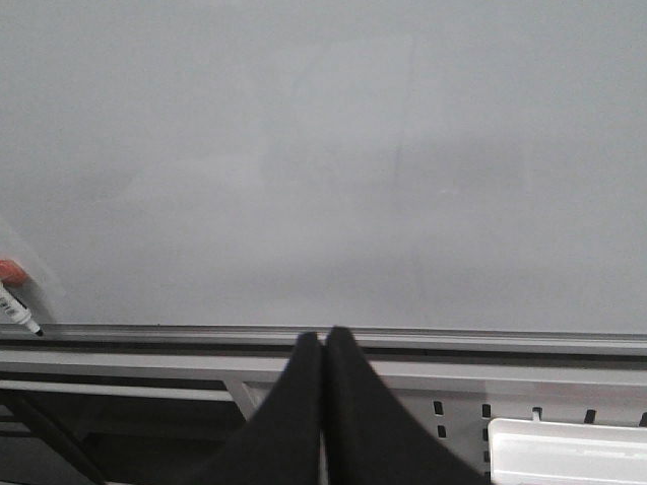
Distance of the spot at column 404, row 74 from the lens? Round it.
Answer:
~0.23 m.
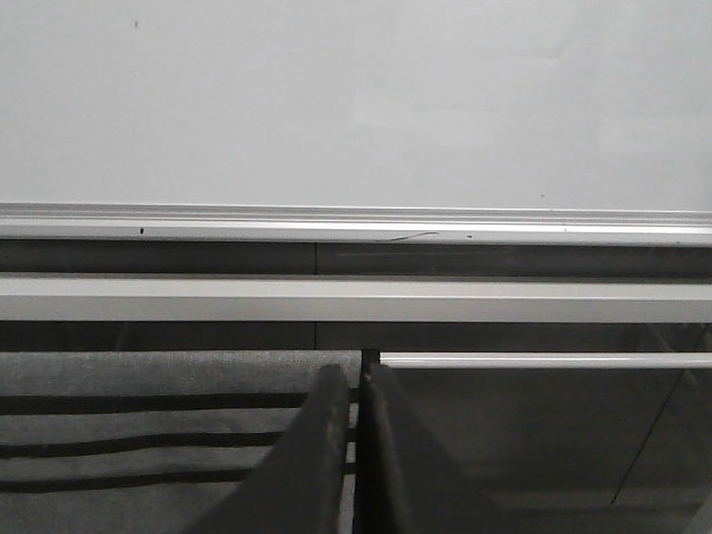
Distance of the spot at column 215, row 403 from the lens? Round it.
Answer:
~0.36 m.
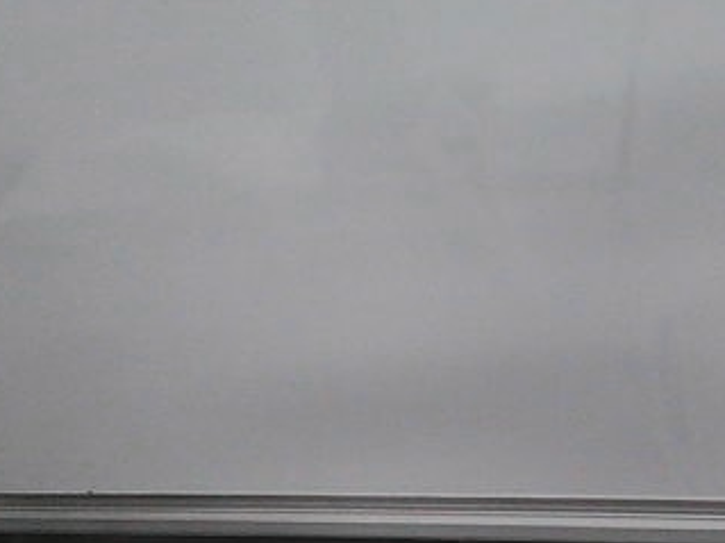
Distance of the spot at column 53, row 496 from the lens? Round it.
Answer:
~0.42 m.
